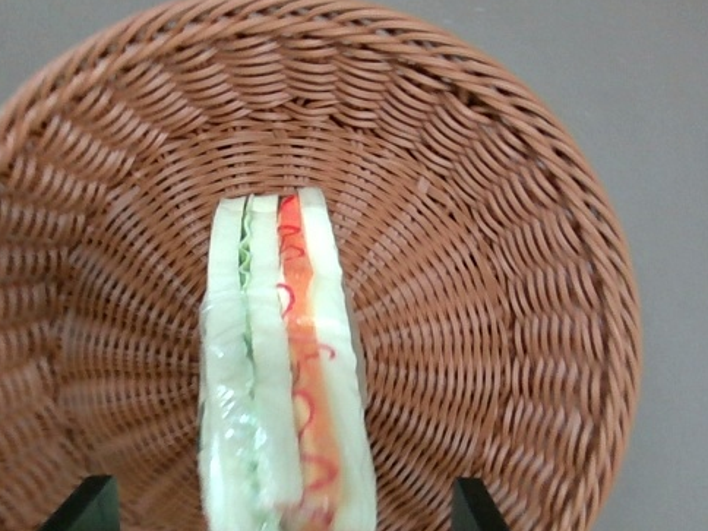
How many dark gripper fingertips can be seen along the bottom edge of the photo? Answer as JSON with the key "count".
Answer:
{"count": 2}
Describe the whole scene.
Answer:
A round, brown woven basket sits on a plain grey surface, seen from above. Inside it is a sandwich in clear wrapping, with white bread and green and orange-red layers showing. Two dark gripper fingertips are visible at the bottom edge of the photo.
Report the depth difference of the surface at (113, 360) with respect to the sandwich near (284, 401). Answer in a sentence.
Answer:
From the viewpoint, the surface at (113, 360) is farther than the sandwich near (284, 401) by approximately 3.4 inches.
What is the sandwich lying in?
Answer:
A brown woven basket
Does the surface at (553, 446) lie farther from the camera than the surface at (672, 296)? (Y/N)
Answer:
N
